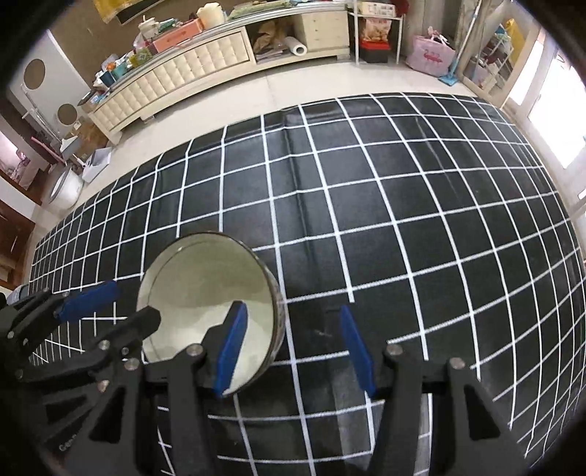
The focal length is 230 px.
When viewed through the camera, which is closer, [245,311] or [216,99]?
[245,311]

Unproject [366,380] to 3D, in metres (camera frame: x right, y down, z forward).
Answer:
(0.025, 0.046, 0.065)

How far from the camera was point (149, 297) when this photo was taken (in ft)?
0.434

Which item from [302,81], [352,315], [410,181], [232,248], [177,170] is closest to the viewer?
[352,315]

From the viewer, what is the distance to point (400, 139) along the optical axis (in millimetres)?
208

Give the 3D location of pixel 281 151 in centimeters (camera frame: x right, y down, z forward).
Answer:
(-1.3, -10.3, 22.3)

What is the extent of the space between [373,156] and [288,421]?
0.253m

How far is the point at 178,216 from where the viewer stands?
21.7 centimetres

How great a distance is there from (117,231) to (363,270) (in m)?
0.297

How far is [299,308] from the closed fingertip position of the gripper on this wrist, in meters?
0.039

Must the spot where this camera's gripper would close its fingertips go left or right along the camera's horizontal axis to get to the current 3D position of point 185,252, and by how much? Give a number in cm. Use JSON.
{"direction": "left", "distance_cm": 7.6}

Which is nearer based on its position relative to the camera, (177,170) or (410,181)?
(410,181)

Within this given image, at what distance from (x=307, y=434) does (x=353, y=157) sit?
10.01 inches

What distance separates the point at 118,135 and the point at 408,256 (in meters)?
1.870

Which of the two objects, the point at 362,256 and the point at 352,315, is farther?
the point at 362,256

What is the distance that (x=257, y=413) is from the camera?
0.141 meters

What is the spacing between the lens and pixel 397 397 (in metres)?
0.049

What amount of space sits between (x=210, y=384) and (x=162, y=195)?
0.798ft

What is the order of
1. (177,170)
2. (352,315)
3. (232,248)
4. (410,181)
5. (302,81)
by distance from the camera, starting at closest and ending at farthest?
(352,315), (232,248), (410,181), (177,170), (302,81)

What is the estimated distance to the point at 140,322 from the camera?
105 mm

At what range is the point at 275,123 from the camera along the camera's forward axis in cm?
24.1

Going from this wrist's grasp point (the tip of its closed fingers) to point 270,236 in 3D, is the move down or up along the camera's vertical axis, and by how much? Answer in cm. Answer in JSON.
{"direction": "up", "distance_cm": 4.7}

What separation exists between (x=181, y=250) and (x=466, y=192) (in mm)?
266

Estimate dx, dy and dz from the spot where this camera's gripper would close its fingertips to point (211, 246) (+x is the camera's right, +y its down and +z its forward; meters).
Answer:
(-0.056, -0.038, 0.014)

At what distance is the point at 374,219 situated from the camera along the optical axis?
18.2 cm

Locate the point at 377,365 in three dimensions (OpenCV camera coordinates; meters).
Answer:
(0.029, 0.041, 0.067)

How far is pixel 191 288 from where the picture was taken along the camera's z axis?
159 millimetres
